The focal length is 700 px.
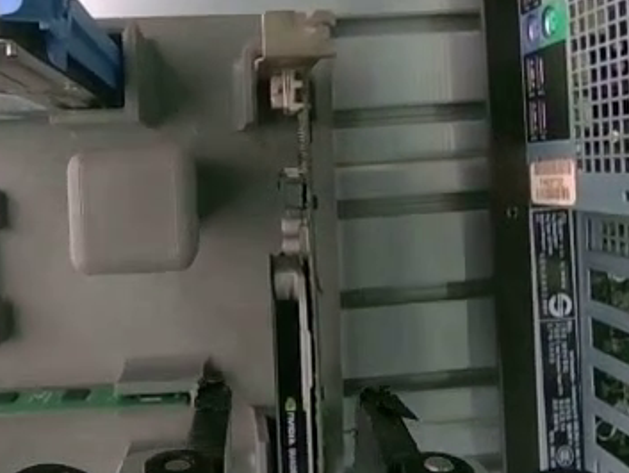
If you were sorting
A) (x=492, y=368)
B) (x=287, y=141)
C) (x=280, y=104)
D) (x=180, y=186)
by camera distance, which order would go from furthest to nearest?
(x=492, y=368), (x=287, y=141), (x=280, y=104), (x=180, y=186)

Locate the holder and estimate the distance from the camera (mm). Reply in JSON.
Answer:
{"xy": [54, 311], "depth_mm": 295}

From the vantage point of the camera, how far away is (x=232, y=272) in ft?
0.997

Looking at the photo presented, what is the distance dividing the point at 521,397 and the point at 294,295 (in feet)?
0.446

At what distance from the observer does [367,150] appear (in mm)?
312

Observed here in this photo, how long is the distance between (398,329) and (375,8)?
14.3 cm

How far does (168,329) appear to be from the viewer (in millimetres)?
302

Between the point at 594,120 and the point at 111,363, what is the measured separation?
213 millimetres

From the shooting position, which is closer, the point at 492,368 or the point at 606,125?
the point at 606,125

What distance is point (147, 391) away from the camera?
0.918 ft

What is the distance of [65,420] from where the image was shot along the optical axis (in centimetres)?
29.9

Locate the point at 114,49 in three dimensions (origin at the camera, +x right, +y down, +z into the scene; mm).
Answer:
(-72, -68, 246)

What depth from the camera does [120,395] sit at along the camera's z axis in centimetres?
27.9

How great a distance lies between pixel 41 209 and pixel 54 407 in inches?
3.20

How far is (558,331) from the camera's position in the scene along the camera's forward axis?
310 mm

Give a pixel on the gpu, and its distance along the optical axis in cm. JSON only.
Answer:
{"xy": [298, 373], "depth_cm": 23.3}

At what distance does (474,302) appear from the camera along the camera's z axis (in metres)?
0.322

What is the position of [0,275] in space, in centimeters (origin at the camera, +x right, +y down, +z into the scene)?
(-13.3, 1.7, 29.0)

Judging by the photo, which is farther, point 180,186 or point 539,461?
point 539,461
